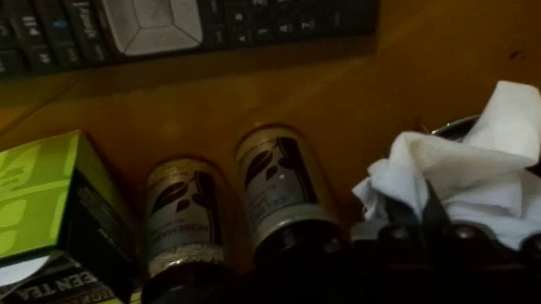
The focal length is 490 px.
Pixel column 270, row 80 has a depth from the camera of 25.8 cm.
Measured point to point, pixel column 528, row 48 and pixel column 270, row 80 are 15.1 cm apart.
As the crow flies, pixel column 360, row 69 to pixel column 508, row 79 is 9.6 cm.
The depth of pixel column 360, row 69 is 26.2 cm.
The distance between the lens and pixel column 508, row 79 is 28.3 cm.
